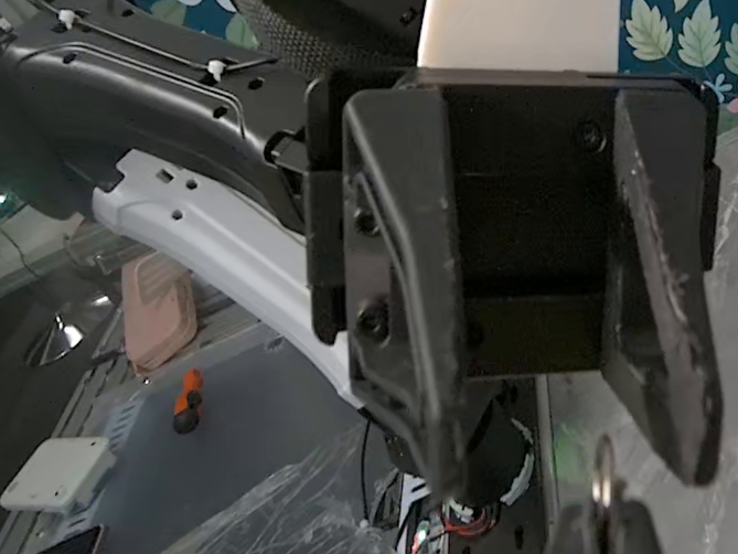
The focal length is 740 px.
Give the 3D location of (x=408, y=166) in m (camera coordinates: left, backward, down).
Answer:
(-0.008, -0.143, -0.020)

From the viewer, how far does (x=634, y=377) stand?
13.4 centimetres

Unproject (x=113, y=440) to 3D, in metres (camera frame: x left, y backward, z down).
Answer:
(0.241, -0.927, 0.145)

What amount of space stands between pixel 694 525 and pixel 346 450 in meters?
0.315

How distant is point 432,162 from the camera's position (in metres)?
0.143

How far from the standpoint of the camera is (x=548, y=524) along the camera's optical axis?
0.300 feet

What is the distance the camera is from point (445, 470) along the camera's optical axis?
0.119 m

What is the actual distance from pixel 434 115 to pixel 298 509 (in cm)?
57.7

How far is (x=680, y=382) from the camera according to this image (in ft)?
0.366

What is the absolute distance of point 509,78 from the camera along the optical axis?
16.9 cm

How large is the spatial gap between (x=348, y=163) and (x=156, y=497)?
27.72 inches

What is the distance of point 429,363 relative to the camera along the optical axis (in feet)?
0.385

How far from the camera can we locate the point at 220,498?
0.761 meters

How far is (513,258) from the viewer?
0.185 m

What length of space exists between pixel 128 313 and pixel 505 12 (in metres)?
0.915

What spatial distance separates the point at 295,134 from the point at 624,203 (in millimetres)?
193

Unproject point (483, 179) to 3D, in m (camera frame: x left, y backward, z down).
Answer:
(-0.027, -0.177, -0.021)

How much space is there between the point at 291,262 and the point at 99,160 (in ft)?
0.373
